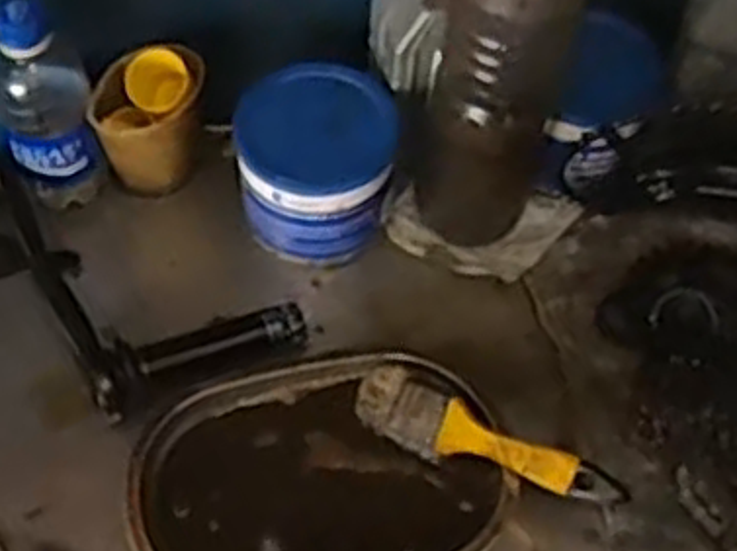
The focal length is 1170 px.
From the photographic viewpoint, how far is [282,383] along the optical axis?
0.716 metres

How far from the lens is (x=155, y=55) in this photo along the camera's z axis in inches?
29.67

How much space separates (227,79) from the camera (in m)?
0.789

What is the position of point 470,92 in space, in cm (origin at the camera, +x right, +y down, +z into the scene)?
(5.9, -10.7, 67.8)

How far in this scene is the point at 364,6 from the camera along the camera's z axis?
0.768 m

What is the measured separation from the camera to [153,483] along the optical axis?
674 millimetres

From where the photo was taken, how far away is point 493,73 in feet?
2.171

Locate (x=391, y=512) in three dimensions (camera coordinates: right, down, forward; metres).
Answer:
(0.013, 0.138, 0.678)

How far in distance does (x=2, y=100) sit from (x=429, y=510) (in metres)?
0.364

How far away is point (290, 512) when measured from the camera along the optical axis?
67.7 centimetres

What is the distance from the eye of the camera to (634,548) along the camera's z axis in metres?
0.674

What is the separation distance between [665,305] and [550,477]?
0.163 metres

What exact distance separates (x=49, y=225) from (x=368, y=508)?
0.303m

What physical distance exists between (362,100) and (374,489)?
0.804ft

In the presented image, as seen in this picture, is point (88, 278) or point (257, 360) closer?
point (257, 360)

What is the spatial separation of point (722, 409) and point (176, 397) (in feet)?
1.083

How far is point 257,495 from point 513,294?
221mm

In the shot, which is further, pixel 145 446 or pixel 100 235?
pixel 100 235

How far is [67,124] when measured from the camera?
75.5cm

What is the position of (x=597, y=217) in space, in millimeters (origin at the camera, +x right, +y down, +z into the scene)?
(161, -41, 823)

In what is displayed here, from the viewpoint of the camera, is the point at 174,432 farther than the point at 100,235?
No
